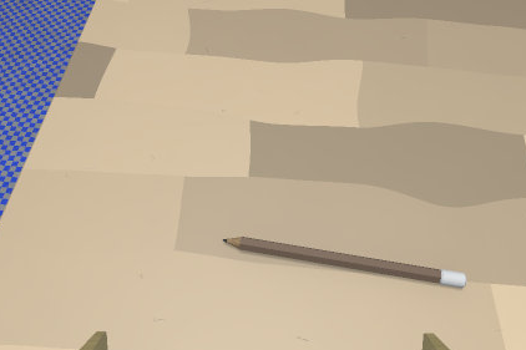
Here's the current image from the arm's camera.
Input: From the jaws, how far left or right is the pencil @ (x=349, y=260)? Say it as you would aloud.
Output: Fifty-one millimetres right.
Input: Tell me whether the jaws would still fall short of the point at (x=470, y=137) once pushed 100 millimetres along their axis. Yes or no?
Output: Yes.
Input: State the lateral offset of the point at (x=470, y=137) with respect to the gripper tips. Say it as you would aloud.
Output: One hundred forty-seven millimetres right.
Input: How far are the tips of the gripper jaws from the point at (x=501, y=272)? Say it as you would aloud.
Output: Two hundred four millimetres.
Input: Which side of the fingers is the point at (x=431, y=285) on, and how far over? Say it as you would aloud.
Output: Ninety-nine millimetres right.
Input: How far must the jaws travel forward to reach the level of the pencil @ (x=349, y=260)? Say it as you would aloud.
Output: One hundred thirty-eight millimetres.
